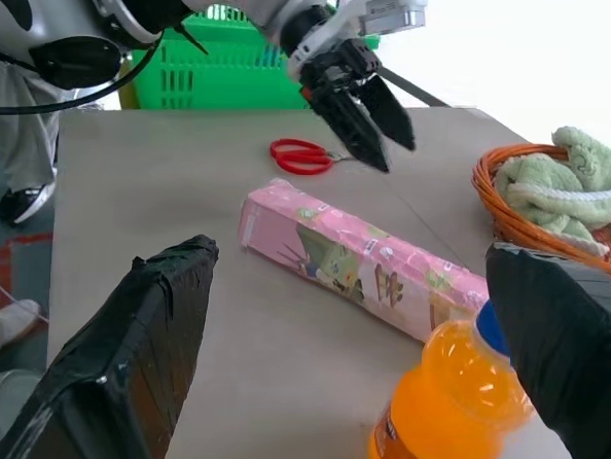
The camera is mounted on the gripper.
<question>How far is pixel (78,239) from where the picture was taken?</question>
<answer>About 359 mm.</answer>
<question>How far does the camera sit from pixel (477,117)?</question>
<answer>About 809 mm.</answer>
<question>Checking: how far is pixel (412,4) from my camera right now?</question>
<answer>About 274 mm.</answer>
<question>camera distance: pixel (36,318) less than pixel (287,167)?</question>
<answer>No.</answer>
<question>is pixel (27,326) further away than 600 mm from cam</question>
<answer>Yes.</answer>
<question>In three-dimensional space, how far apart are pixel (36,318) and pixel (27,326)?</question>
<answer>About 33 mm.</answer>
<question>Camera-to-pixel (610,206) range?</question>
<answer>About 442 mm.</answer>
